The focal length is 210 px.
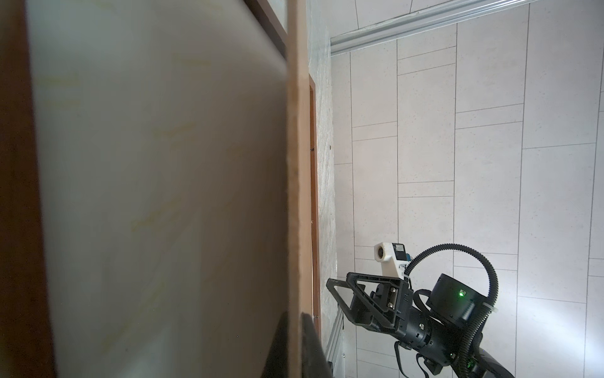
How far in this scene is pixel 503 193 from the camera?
1.682ft

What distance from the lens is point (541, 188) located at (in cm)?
48.5

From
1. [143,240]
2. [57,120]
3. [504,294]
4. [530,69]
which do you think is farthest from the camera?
[504,294]

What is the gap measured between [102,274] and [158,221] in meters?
0.03

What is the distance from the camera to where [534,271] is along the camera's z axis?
502 mm

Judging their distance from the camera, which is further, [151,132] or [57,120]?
[151,132]

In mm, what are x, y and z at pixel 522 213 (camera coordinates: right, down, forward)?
(547, 33, 501)

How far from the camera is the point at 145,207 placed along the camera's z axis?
96 millimetres

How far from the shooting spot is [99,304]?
82 millimetres

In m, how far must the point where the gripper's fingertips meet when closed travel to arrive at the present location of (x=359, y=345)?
0.73

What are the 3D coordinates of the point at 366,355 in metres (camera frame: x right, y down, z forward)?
(0.236, 0.470, 0.673)

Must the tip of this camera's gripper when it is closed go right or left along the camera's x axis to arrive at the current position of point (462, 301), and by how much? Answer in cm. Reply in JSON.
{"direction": "right", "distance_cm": 26.5}

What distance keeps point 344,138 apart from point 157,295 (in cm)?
62.8

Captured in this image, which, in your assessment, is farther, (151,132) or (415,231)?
(415,231)

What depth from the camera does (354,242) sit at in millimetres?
662

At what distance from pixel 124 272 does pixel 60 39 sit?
82 millimetres

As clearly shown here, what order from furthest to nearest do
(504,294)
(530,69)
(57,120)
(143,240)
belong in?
(504,294) > (530,69) > (143,240) > (57,120)

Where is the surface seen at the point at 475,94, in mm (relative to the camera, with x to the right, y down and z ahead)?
(447, -238, 518)

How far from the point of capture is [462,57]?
0.52 meters

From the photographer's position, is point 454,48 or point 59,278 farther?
point 454,48

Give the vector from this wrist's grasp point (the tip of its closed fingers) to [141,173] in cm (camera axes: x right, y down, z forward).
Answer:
(-6.7, -6.1, 0.0)

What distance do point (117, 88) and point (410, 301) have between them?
0.39 meters

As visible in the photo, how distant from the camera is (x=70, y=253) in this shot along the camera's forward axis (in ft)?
0.24

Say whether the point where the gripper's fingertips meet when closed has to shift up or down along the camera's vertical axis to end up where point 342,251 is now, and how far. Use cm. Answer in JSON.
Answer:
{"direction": "down", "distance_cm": 11.0}

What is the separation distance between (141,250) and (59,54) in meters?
0.07

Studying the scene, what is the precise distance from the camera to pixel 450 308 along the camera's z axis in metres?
0.33

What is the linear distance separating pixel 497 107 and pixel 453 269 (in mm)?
394
